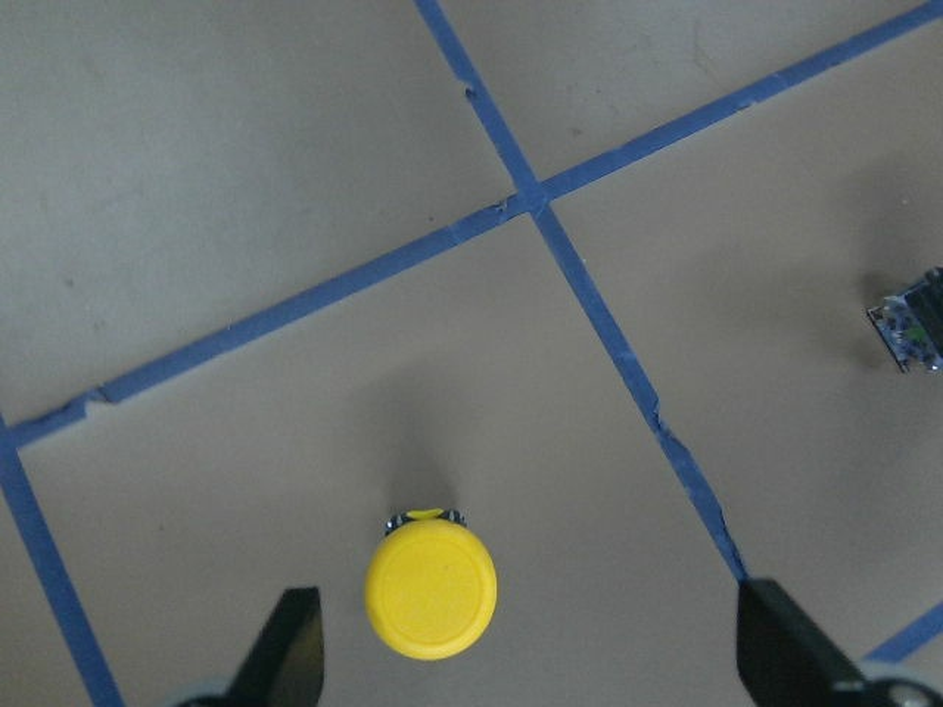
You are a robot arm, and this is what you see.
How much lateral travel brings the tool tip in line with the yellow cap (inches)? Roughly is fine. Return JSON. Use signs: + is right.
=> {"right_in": -1}
